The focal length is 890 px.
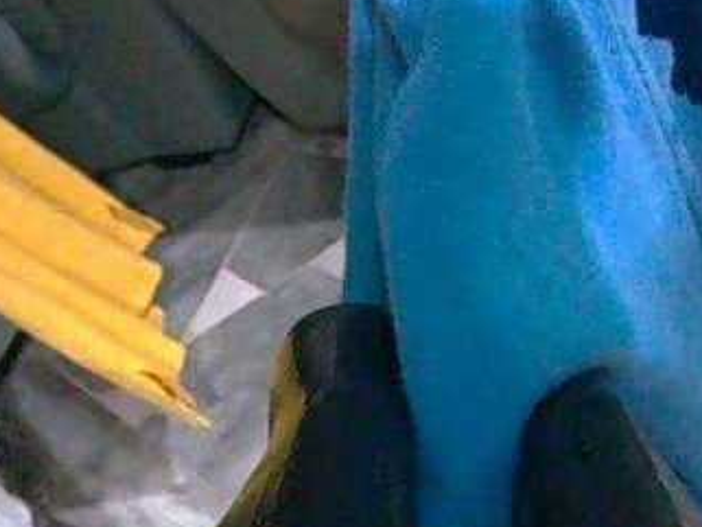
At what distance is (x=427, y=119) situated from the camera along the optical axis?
82 millimetres

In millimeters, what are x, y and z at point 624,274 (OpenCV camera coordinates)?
(27, 1, 86)

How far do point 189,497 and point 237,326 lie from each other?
0.239 metres

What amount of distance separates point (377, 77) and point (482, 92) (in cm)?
1.6

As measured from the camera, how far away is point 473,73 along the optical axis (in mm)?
82

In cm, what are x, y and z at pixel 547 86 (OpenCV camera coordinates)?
(1.9, -1.7, 8.8)

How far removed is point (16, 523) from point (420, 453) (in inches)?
34.79

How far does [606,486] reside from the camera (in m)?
0.065

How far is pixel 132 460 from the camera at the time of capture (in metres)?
1.114

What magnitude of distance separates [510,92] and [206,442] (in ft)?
3.391

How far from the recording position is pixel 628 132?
0.102 metres

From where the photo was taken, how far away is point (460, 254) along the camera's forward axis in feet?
0.254

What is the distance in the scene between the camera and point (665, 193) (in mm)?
116

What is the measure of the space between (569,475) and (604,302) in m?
0.020

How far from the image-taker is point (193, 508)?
3.348 feet

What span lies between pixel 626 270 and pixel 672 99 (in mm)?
64

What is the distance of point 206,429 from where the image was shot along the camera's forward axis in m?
1.082

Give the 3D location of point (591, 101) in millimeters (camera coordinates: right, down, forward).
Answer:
(24, -16, 90)
